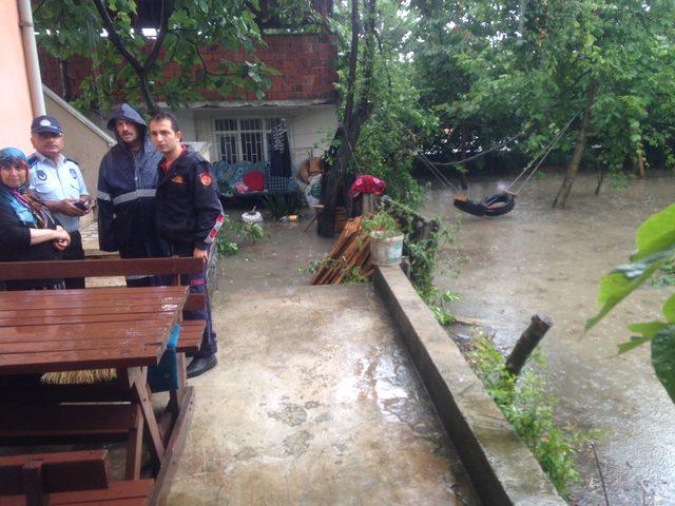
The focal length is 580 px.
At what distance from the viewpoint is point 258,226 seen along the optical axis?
10484mm

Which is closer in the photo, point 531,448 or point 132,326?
point 132,326

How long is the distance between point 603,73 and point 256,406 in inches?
399

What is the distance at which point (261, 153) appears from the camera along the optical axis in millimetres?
13438

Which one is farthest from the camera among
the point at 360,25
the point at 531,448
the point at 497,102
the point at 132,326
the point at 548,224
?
the point at 497,102

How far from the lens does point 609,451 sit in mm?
4164

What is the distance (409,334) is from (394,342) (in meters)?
0.19

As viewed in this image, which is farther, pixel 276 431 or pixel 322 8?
pixel 322 8

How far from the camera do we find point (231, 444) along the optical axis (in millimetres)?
2865

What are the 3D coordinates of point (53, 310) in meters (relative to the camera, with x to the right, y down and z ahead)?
(-1.19, 0.24, 2.43)

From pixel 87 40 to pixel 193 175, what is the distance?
351 centimetres

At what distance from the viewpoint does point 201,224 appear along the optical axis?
3.49m

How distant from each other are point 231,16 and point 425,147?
37.4 feet

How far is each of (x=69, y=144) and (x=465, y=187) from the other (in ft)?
34.5

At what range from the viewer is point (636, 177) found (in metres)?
15.7

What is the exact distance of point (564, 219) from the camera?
1148 cm

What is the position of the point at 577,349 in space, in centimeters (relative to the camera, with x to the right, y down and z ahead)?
(238, 96, 575)

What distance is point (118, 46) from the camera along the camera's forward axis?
18.9ft

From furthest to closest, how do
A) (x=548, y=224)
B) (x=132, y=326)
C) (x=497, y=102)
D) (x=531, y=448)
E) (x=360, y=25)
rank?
(x=497, y=102)
(x=548, y=224)
(x=360, y=25)
(x=531, y=448)
(x=132, y=326)

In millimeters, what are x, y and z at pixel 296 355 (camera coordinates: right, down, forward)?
(-265, 672, 3789)

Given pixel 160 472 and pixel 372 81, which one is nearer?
pixel 160 472

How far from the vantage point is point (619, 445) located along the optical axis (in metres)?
4.22

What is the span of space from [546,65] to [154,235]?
25.8 ft
